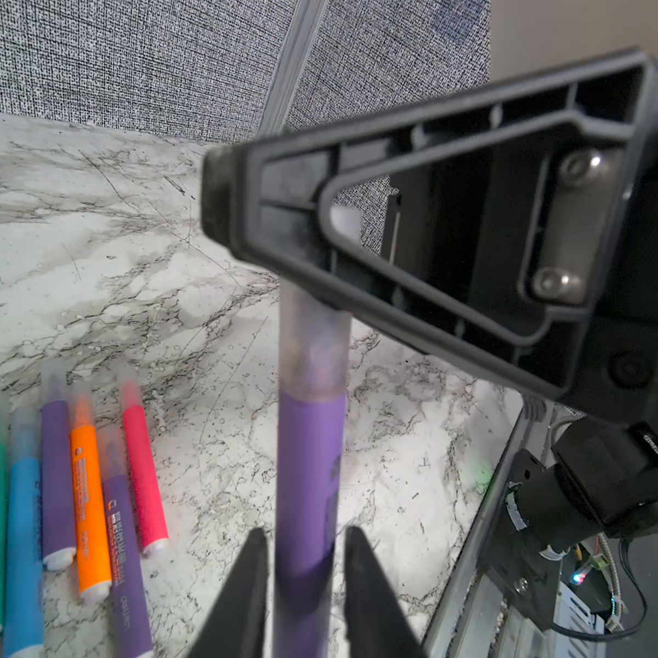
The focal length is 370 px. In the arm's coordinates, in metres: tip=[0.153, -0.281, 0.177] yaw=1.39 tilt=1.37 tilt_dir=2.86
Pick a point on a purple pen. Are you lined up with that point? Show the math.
Purple pen: pixel (309, 473)
Where the gripper would land if lowered vertically: (302, 543)
Error right in the picture ≈ -0.010 m
Error up in the picture ≈ 0.004 m
Picture right, in the arm's axes = (cos(yaw), sin(yaw)) = (cos(1.39), sin(1.39)) = (0.180, 0.984)
Picture up, in the arm's axes = (-sin(yaw), cos(yaw)) = (-0.984, 0.180)
Move = error right × picture right + error up × picture up = -0.010 × (0.180, 0.984) + 0.004 × (-0.984, 0.180) = (-0.006, -0.009) m
Target = tip + move = (0.153, -0.281) + (-0.006, -0.009) = (0.147, -0.290) m
Distance to move = √((-0.006)² + (-0.009)²) = 0.011 m
Lined up (within 0.02 m)? 0.011 < 0.02, so yes
